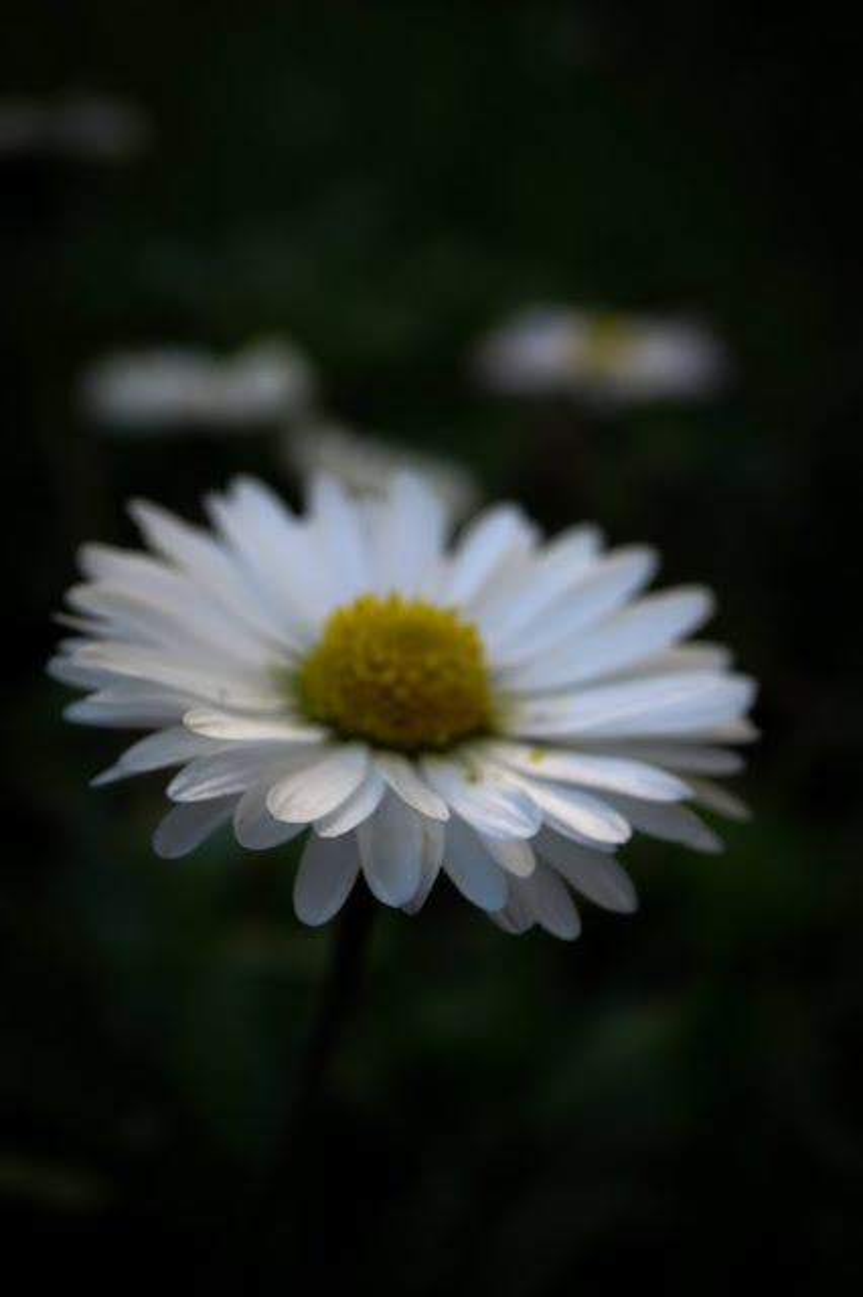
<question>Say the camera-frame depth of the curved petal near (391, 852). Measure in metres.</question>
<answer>0.064 m.</answer>
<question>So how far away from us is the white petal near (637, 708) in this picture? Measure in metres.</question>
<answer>0.071 m.</answer>
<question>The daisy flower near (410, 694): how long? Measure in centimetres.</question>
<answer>2.5 cm.</answer>
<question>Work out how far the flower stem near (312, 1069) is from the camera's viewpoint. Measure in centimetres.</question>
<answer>6.9 cm.</answer>
